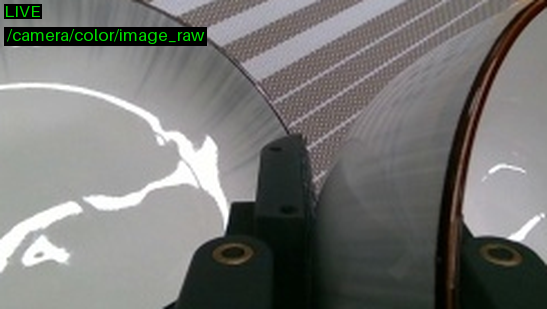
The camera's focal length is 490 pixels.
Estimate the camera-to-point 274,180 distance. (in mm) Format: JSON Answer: {"value_mm": 97}
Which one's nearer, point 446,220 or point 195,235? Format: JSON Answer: {"value": "point 446,220"}
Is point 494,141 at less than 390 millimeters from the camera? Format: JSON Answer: {"value": true}
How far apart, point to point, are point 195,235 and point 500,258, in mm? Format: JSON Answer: {"value_mm": 123}
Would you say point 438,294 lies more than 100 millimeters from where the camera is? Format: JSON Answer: {"value": false}
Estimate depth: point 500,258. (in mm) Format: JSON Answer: {"value_mm": 73}
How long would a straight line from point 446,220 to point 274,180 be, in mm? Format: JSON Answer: {"value_mm": 39}
